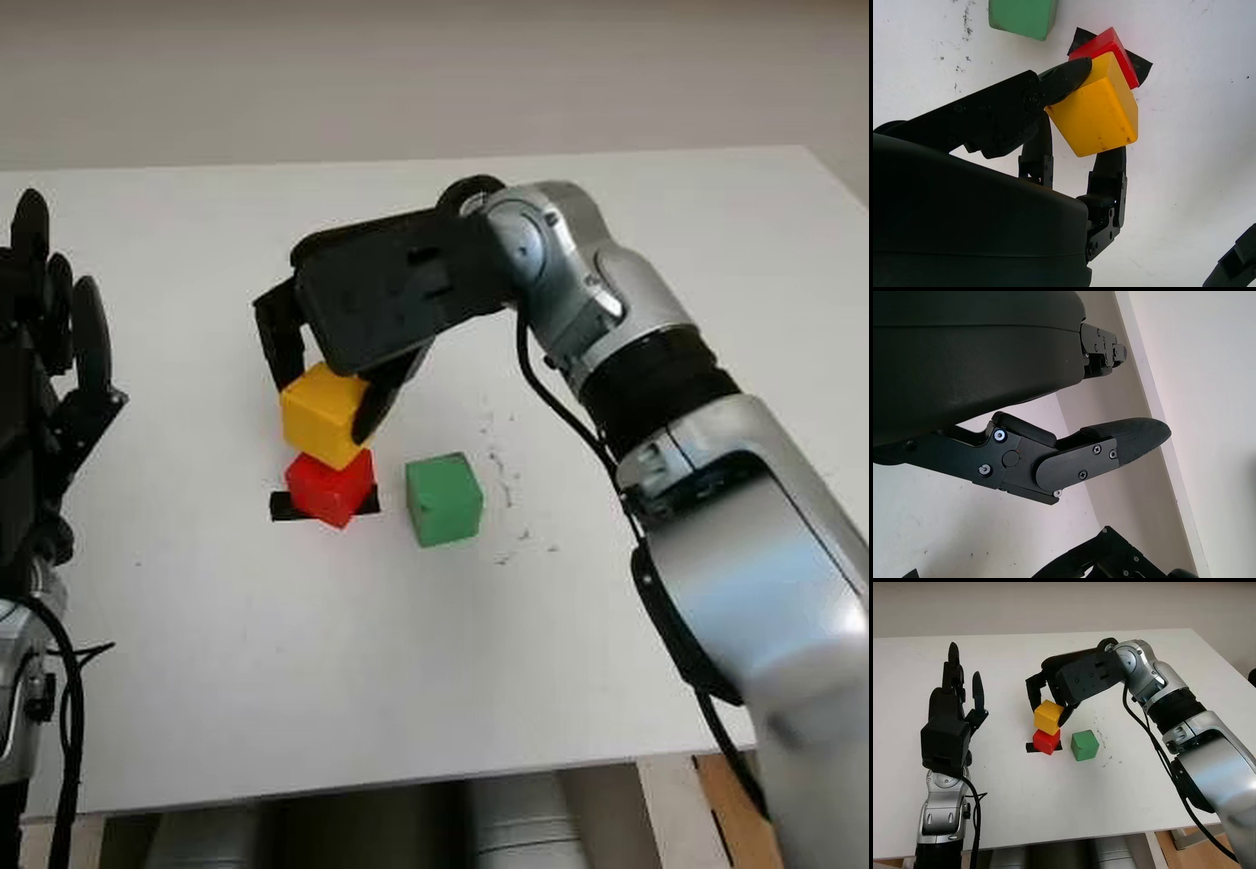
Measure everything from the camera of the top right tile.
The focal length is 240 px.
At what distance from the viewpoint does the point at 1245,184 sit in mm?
335

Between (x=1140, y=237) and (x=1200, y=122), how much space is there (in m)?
0.28

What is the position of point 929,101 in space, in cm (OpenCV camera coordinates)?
(-17.8, -5.4, 29.5)

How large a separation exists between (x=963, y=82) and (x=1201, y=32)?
0.840 feet

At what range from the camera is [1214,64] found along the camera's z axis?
234 mm

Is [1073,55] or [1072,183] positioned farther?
[1072,183]

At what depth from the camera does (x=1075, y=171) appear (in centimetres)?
35.5

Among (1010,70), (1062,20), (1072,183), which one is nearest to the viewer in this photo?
(1062,20)

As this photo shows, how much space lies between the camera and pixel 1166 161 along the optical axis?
32.4 centimetres

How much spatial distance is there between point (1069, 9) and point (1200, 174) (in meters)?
0.28

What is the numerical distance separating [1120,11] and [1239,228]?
0.41m

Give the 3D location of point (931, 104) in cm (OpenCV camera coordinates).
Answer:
(-17.6, -5.1, 29.8)

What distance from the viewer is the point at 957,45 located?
9.74 inches

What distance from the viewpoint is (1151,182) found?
0.35 m

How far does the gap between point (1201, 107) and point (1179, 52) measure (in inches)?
2.92

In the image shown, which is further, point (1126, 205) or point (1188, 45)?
point (1126, 205)

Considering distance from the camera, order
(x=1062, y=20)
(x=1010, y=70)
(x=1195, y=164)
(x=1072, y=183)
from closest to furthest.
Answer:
(x=1062, y=20)
(x=1010, y=70)
(x=1195, y=164)
(x=1072, y=183)

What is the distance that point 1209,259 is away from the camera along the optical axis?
0.49 m

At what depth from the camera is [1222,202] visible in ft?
1.20

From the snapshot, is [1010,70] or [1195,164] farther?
[1195,164]

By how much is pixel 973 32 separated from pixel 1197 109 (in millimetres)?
256

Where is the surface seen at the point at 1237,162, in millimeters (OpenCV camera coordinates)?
(224, 25, 311)

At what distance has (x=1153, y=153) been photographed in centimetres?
31.7
